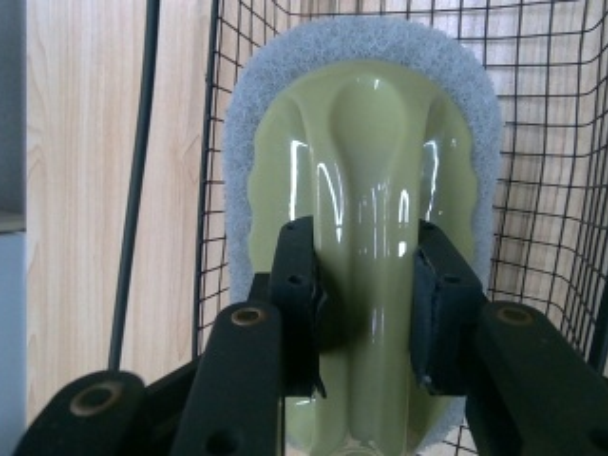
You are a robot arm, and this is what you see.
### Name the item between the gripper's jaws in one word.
Scrubber

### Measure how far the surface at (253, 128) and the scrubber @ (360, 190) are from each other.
4.6 centimetres.

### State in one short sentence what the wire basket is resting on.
The wire basket is on a light wooden surface.

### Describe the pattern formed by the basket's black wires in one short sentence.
The black wires form a grid of small openings.

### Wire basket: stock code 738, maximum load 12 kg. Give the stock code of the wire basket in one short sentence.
The wire basket's stock code is 738.

